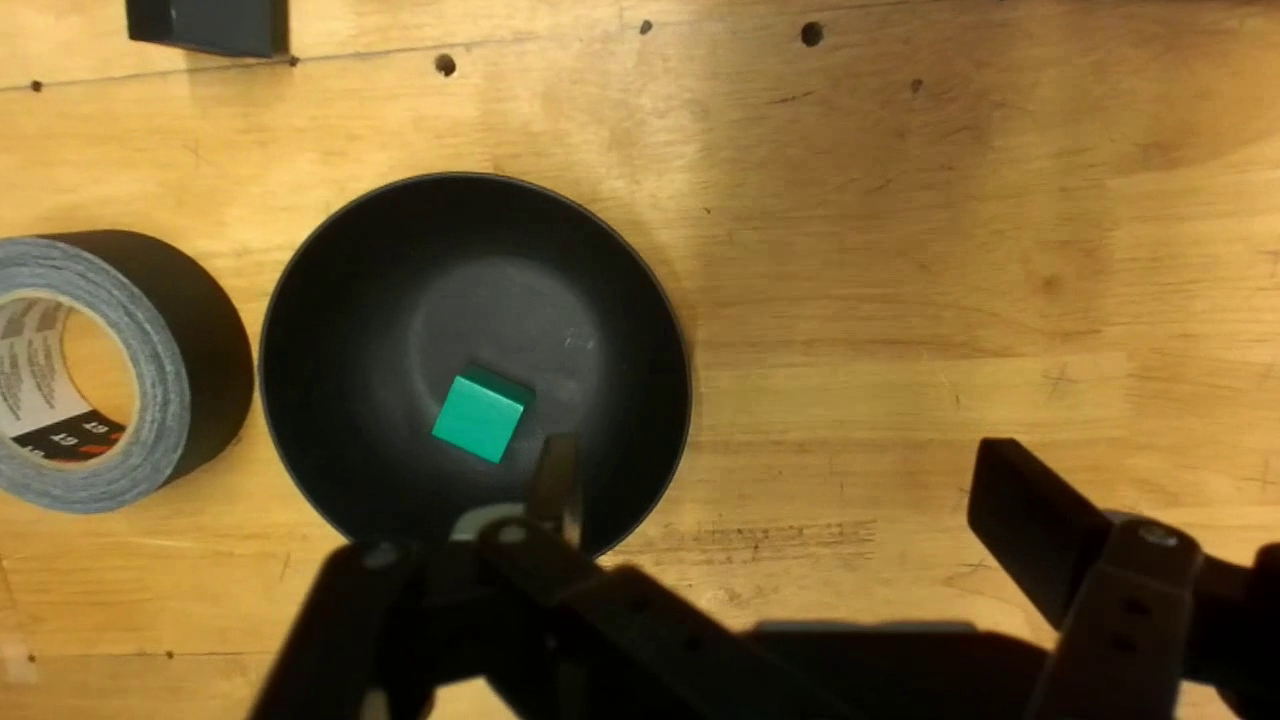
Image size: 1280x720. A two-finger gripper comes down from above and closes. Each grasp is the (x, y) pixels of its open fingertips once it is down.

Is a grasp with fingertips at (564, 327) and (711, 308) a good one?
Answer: Yes

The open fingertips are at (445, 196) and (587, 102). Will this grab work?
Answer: No

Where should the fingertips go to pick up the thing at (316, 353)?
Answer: [[475, 107], [521, 323]]

